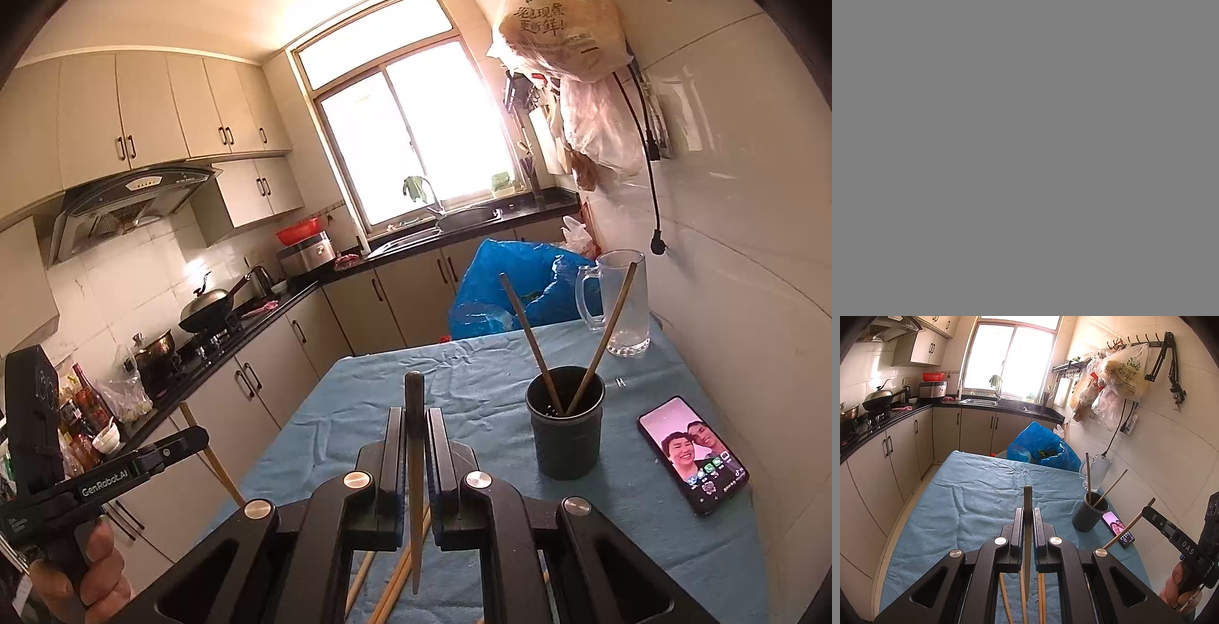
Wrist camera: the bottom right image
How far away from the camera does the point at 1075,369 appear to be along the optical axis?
1137 mm

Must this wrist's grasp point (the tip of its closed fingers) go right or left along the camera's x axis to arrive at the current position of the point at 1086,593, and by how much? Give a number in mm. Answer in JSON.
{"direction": "right", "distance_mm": 24}

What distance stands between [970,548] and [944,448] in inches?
61.66

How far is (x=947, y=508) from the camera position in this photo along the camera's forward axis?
34.9cm

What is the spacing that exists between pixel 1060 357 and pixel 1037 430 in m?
1.527

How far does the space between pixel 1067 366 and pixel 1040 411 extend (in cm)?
71.6

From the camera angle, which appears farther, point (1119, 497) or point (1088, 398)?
point (1088, 398)

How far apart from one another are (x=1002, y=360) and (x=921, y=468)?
5.627ft

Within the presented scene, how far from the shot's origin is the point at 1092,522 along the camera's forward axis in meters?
0.373

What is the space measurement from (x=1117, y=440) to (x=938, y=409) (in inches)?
64.32

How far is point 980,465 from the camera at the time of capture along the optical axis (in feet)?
1.816

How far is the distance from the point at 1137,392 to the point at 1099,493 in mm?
515

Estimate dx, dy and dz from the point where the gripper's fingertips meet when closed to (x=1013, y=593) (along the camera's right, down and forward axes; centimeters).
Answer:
(-3.0, 20.1, 8.7)

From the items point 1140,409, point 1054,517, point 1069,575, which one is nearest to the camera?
point 1069,575

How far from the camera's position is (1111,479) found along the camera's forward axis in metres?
0.719

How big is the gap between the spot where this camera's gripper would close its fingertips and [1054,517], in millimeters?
320

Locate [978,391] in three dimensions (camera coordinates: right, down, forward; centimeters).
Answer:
(-70.5, -117.0, 174.5)

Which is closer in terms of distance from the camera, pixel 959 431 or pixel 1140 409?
pixel 1140 409

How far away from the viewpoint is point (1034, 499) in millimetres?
477

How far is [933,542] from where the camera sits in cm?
25.3

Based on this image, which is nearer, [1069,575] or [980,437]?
[1069,575]

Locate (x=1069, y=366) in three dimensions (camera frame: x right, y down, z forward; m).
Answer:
(0.406, -1.057, 1.095)

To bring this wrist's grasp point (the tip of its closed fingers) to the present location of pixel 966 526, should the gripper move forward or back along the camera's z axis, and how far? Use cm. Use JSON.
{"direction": "forward", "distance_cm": 19.3}

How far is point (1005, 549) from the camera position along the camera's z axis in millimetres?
76

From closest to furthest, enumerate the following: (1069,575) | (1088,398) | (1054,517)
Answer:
(1069,575) → (1054,517) → (1088,398)

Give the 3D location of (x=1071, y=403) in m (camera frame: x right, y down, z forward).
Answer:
(0.367, -0.606, 1.104)

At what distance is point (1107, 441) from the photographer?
774 mm
